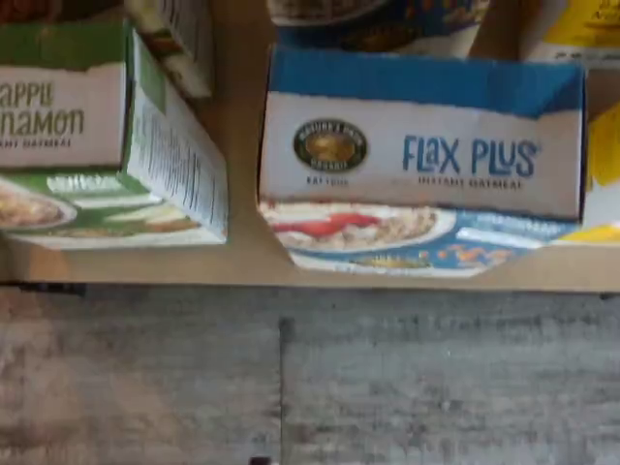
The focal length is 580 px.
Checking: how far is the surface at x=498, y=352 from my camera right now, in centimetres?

~49cm

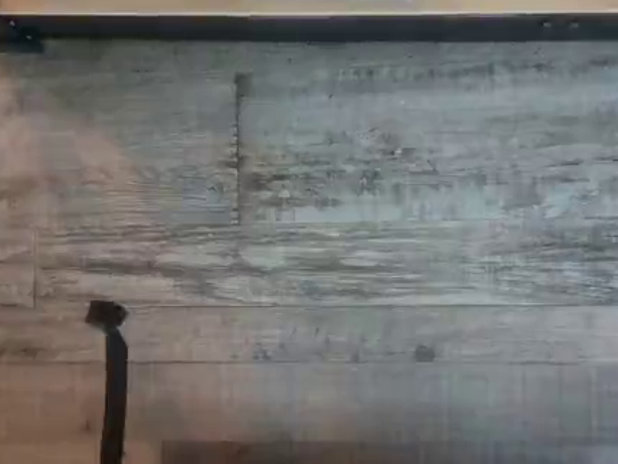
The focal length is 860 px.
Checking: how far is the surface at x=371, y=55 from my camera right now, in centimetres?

~74cm

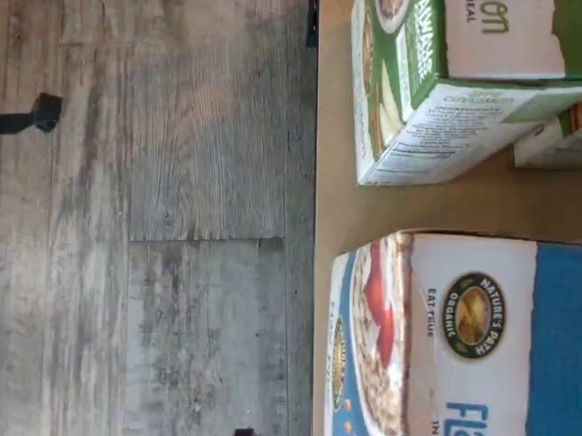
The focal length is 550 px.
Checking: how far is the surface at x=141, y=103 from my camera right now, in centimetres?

~48cm

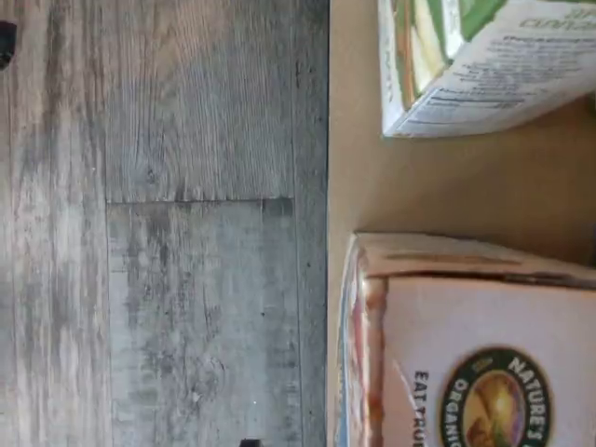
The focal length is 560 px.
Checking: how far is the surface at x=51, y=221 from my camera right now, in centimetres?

~40cm

